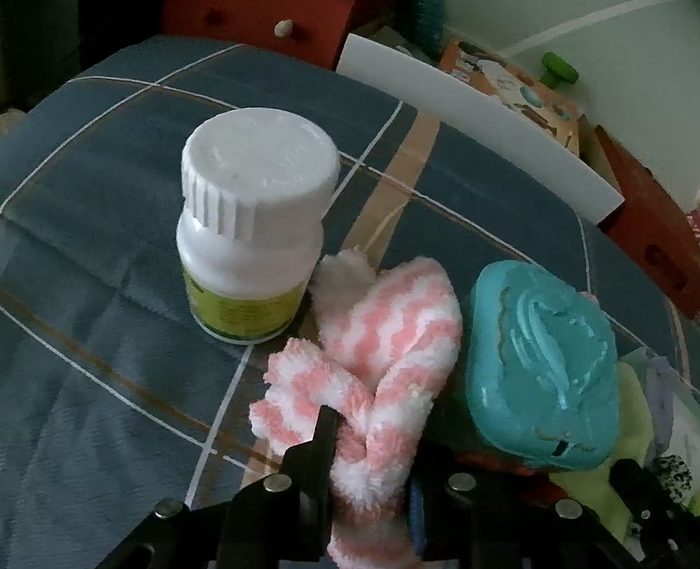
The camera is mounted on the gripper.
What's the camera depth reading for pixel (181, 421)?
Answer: 13.9 cm.
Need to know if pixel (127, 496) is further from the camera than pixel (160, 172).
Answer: Nope.
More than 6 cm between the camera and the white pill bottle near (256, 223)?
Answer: Yep.
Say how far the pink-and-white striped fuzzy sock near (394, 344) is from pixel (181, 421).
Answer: 10.2 cm.
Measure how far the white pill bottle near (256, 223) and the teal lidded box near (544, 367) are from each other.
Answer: 10.5 cm.
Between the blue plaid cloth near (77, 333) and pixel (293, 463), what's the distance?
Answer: 13.9 cm.
